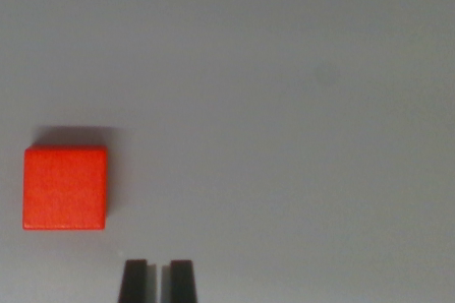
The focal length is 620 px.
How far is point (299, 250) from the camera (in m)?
0.367
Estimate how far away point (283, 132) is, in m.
0.365
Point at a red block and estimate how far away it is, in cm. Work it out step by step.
Location: (65, 178)
Edges: (63, 229), (65, 146)
Size in pixels = √((65 - 63)² + (229 - 146)²) = 83 px
True size ≈ 4.4 cm
Depth = focal length · true size / size in pixels = 620 · 4.4 / 83 = 32.9 cm
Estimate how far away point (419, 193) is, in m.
0.370
